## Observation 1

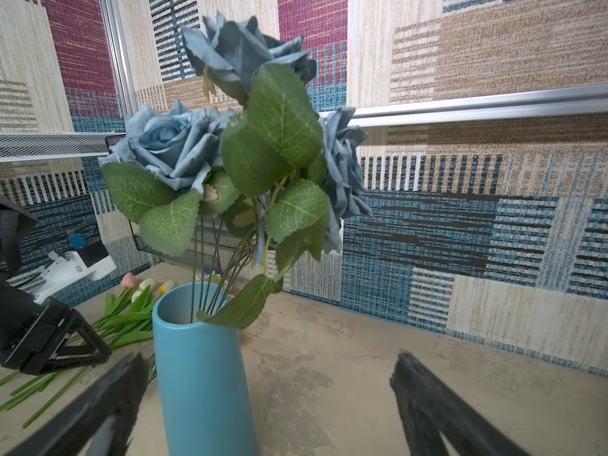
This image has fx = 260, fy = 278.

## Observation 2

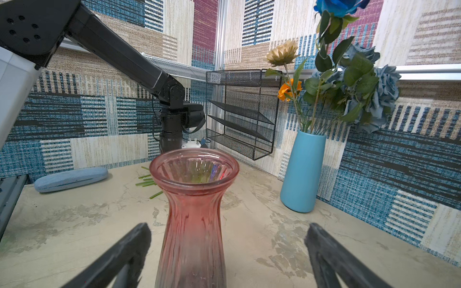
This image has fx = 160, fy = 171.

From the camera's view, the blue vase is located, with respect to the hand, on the right.
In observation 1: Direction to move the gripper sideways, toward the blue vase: left.
